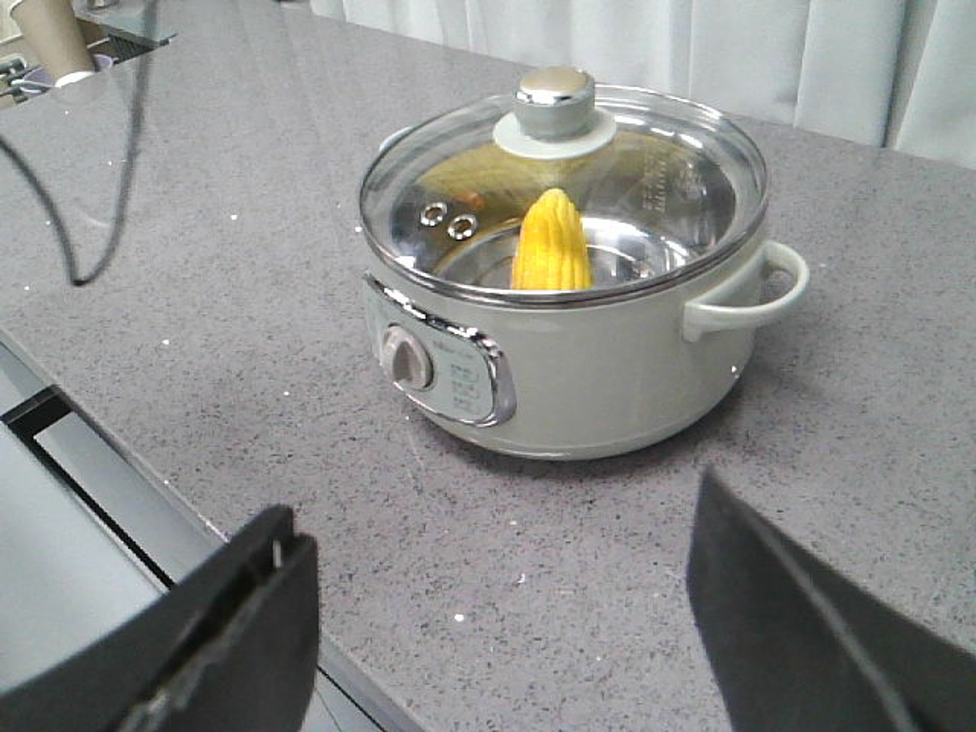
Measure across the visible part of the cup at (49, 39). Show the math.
Real span: about 7.7 cm
Endpoints: (29, 47), (79, 29)
Span in pixels = sqrt((79 - 29)^2 + (47 - 29)^2) = 53 px
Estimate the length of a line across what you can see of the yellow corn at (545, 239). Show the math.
Real span: about 4.3 cm
Endpoints: (519, 239), (586, 239)
Span in pixels = 586 - 519 = 67 px
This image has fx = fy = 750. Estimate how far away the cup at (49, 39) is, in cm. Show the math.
Distance from the camera = focal length * real span / span in pixels = 750 * 7.7 / 53 = 109.0 cm
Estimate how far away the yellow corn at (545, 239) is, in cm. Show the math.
Distance from the camera = focal length * real span / span in pixels = 750 * 4.3 / 67 = 48.1 cm
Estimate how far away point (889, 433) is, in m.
0.452
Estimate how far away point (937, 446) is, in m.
0.442
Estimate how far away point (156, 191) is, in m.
0.780
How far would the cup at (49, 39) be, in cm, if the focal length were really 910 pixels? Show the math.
Distance from the camera = focal length * real span / span in pixels = 910 * 7.7 / 53 = 132.2 cm
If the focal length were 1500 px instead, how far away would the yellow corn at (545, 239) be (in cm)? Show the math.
Distance from the camera = focal length * real span / span in pixels = 1500 * 4.3 / 67 = 96.3 cm
